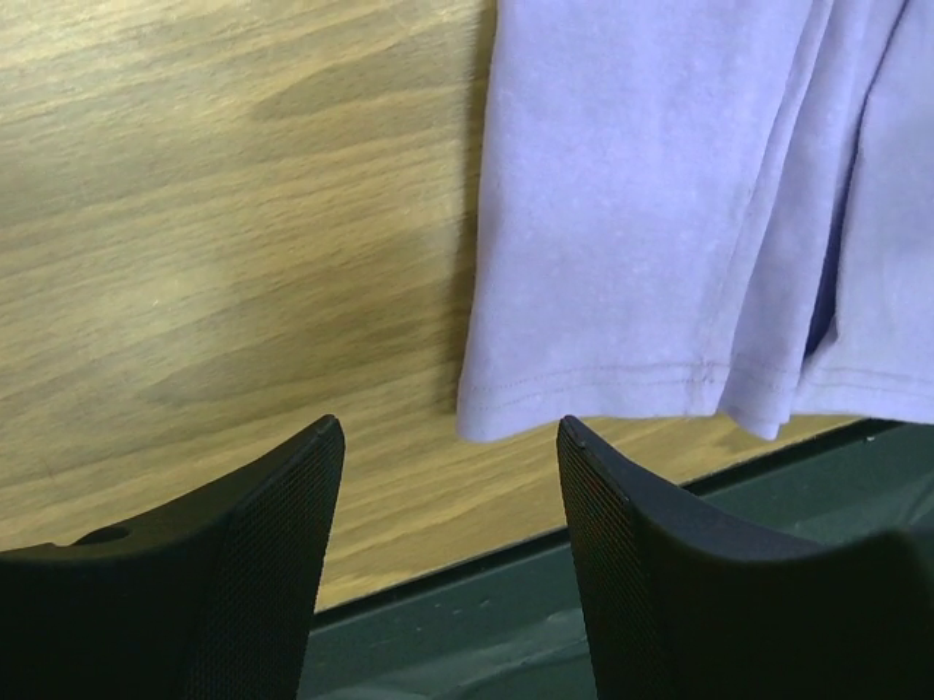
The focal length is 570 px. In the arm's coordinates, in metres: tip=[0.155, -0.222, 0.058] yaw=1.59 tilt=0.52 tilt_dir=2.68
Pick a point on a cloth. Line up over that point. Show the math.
Cloth: at (692, 159)
Where the gripper would land: (416, 357)
Error right in the picture ≈ 0.090 m
Error up in the picture ≈ 0.060 m
Picture right, in the arm's axes = (cos(yaw), sin(yaw)) = (cos(1.59), sin(1.59)) = (-0.019, 1.000)
Picture up, in the arm's axes = (-sin(yaw), cos(yaw)) = (-1.000, -0.019)
Move = error right * picture right + error up * picture up = 0.090 * (-0.019, 1.000) + 0.060 * (-1.000, -0.019) = (-0.062, 0.089) m
Target = tip + move = (0.155, -0.222) + (-0.062, 0.089) = (0.093, -0.133) m
Length of the move = sqrt((-0.062)^2 + 0.089^2) = 0.108 m
Lined up before moving (within 0.02 m)? 0.108 >= 0.02, so no
